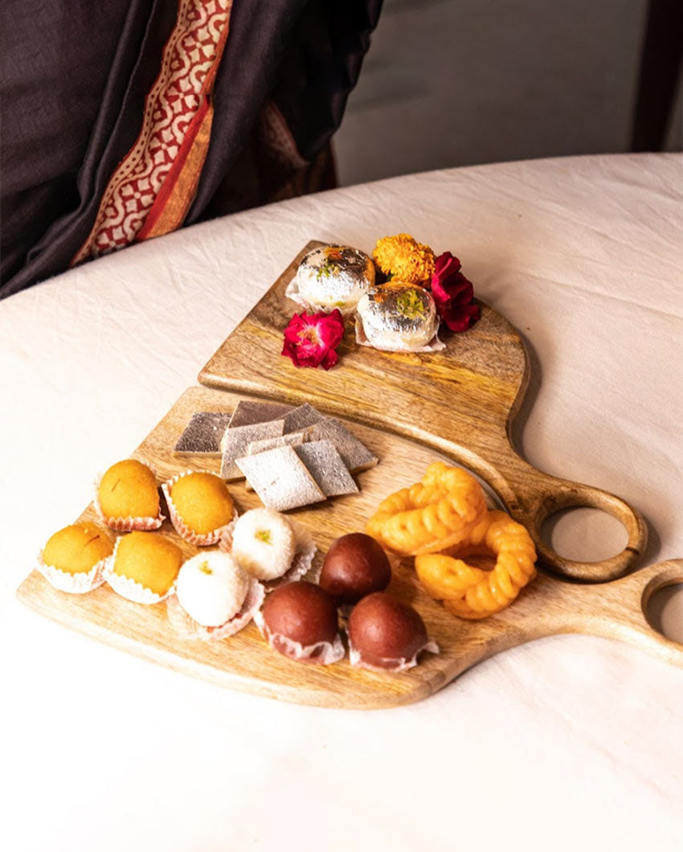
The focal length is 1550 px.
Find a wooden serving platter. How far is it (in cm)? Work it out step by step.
Position in the image: (427, 408)
Opposite edges: (247, 316), (645, 527)
Size in the image = √((645 - 247)² + (527 - 316)²) = 450 px
Real size ≈ 29.1 cm
Depth = focal length · real size / size in the image = 1550 · 29.1 / 450 = 100.2 cm
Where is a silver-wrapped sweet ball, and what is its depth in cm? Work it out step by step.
Position in the image: (335, 278)
Opposite edges: (296, 287), (374, 268)
Size in the image = √((374 - 296)² + (287 - 268)²) = 80 px
Real size ≈ 5.4 cm
Depth = focal length · real size / size in the image = 1550 · 5.4 / 80 = 104.6 cm
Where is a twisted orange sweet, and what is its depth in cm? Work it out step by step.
Position in the image: (429, 512)
Opposite edges: (373, 538), (480, 489)
Size in the image = √((480 - 373)² + (538 - 489)²) = 118 px
Real size ≈ 6.4 cm
Depth = focal length · real size / size in the image = 1550 · 6.4 / 118 = 84.1 cm
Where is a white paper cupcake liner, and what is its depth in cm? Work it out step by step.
Position in the image: (297, 562)
Opposite edges: (219, 548), (313, 556)
Size in the image = √((313 - 219)² + (556 - 548)²) = 94 px
Real size ≈ 5.3 cm
Depth = focal length · real size / size in the image = 1550 · 5.3 / 94 = 87.4 cm
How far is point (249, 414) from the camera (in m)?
0.96
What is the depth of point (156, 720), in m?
0.81
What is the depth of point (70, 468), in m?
0.95
